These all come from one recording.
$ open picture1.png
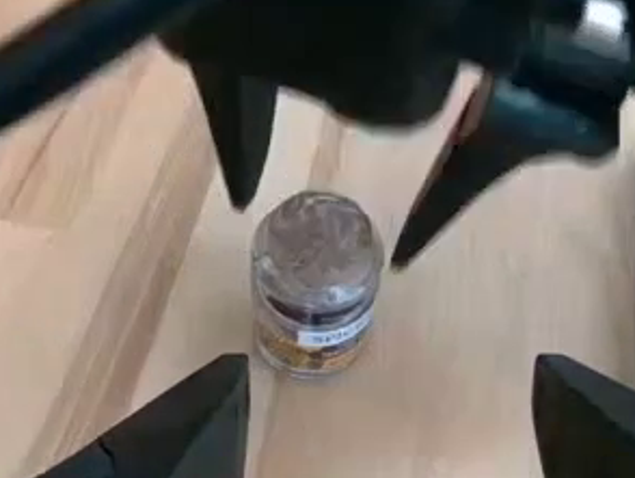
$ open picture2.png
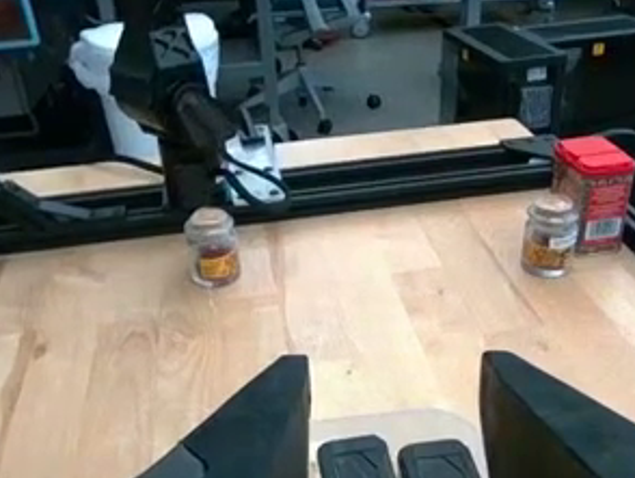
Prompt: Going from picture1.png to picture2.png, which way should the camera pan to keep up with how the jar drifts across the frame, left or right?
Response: Right

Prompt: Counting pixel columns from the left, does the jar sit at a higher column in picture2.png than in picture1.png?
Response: Yes

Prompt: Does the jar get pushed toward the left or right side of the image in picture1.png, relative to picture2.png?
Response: Left

